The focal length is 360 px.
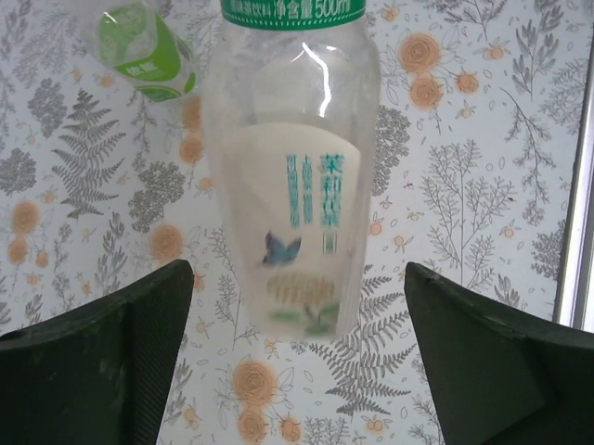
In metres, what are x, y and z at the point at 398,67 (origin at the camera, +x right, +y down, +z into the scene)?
(0.105, -0.155, 0.360)

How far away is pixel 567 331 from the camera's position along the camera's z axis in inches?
3.06

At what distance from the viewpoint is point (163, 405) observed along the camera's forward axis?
0.397 feet

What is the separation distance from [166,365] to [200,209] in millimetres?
281

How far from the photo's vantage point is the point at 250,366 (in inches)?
14.36

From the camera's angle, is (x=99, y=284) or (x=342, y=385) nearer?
(x=342, y=385)

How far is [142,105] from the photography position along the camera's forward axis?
417 millimetres

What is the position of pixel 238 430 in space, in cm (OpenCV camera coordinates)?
(-5.6, 20.8, 36.2)

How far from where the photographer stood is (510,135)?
1.092 ft

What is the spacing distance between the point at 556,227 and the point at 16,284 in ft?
1.908

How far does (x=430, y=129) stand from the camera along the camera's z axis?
0.348 metres

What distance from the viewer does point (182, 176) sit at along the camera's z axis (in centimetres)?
39.9

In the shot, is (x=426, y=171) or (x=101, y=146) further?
(x=101, y=146)

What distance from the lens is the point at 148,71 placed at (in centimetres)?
32.6

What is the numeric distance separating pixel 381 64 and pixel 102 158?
1.078 ft

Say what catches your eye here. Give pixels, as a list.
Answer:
- clear labelled plastic bottle [295,176]

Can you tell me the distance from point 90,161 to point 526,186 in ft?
1.519

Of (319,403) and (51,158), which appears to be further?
(51,158)
